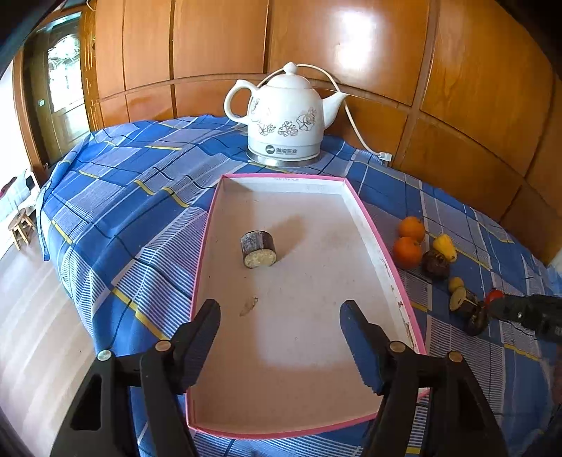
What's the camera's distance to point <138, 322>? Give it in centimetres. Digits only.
15.1
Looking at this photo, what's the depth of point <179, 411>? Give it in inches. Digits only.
1.7
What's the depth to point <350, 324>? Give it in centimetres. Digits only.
9.5
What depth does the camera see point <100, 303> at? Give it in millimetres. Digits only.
162
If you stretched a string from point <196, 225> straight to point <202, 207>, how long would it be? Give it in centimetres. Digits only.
3.8
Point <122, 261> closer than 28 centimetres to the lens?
yes
